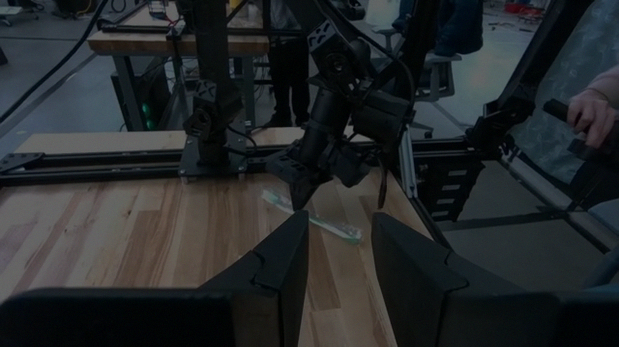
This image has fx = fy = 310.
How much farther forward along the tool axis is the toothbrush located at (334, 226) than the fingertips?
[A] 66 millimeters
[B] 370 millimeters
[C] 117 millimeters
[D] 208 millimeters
B
